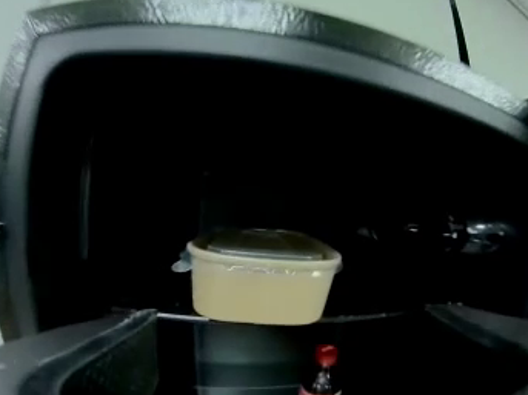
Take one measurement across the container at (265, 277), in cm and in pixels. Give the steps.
True size ≈ 9.2 cm
Edges: (192, 273), (333, 280)
Size in pixels = sqrt((333 - 192)^2 + (280 - 273)^2) = 141 px
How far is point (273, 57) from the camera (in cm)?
8.4
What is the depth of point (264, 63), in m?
0.09
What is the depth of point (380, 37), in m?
0.09
